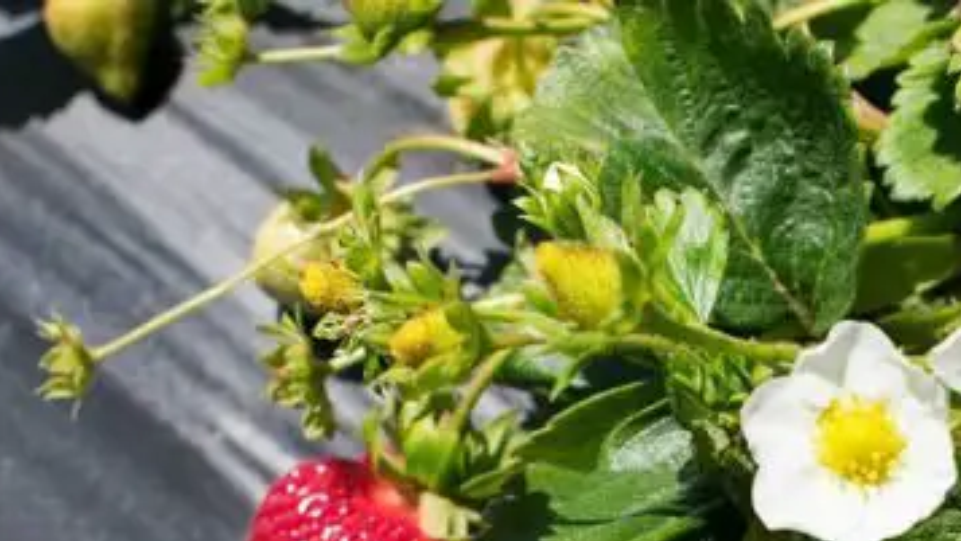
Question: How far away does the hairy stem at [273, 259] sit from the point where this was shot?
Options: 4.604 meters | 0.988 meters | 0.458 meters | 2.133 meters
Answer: 0.458 meters

